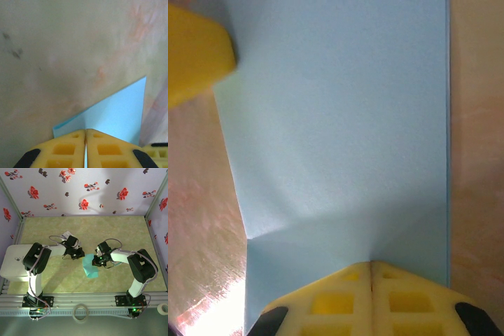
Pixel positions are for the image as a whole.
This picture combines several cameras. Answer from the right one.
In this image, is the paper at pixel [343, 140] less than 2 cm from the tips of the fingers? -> No.
